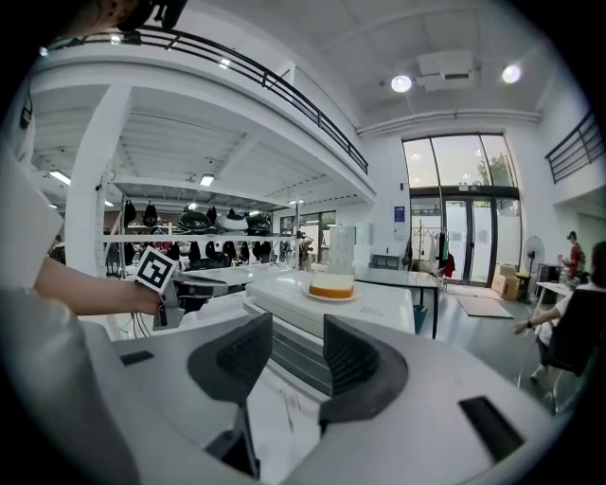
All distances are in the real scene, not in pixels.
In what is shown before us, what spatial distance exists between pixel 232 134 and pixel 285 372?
8.020ft

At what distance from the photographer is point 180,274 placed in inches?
9.95

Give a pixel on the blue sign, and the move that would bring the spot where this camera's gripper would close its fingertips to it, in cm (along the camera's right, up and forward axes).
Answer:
(401, 215), offset (279.2, 86.2, 336.5)

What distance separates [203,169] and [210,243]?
1.84 metres

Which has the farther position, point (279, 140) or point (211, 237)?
point (279, 140)

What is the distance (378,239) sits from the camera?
3884 mm

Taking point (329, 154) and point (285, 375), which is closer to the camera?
point (285, 375)

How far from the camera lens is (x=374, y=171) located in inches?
152.68

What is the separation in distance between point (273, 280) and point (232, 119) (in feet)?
5.45

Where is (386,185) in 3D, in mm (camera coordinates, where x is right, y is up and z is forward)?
(2536, 1757, 3682)

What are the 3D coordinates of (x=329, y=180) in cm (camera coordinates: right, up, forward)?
(61.2, 140.9, 295.2)

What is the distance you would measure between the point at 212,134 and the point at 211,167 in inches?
36.17

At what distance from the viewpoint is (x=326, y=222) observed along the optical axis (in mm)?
5261

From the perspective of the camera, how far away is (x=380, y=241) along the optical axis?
3848 millimetres

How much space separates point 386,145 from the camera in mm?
3540

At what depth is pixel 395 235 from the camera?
358.0 cm

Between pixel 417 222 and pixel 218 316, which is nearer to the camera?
pixel 218 316

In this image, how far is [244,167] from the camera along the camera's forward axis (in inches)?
97.74
